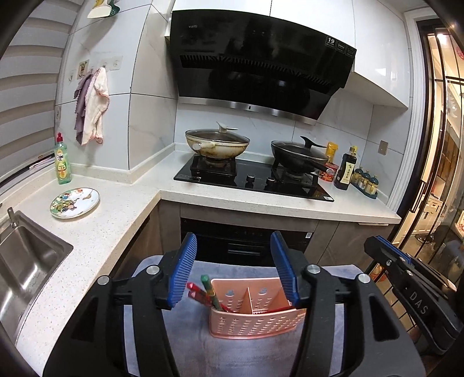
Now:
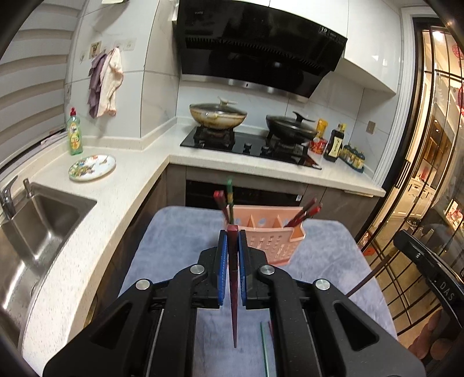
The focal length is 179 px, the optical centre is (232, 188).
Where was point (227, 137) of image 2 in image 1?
[228, 168]
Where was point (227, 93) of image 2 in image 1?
[229, 116]
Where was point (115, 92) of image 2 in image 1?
[102, 117]
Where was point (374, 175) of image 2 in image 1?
[389, 201]
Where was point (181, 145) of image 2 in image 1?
[175, 179]
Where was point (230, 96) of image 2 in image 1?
[233, 120]
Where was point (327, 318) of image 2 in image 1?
on the gripper
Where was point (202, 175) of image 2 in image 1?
[198, 213]
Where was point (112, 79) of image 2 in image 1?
[97, 102]
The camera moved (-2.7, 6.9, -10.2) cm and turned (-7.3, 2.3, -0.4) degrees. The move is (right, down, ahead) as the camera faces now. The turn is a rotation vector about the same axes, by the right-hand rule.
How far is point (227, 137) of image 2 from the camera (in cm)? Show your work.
Same point in image 1: (228, 168)
Lens distortion: small
Corrected for the turn = (228, 168) rotated by (7.3, -2.3, 0.4) degrees = (221, 144)
Disparity in y = 144 − 137 = 7 px, too small to triangulate
Depth by eye ≈ 98.7 cm
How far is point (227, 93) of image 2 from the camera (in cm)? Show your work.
Same point in image 1: (229, 116)
Lens distortion: too large to triangulate
Depth by eye ≈ 111.6 cm
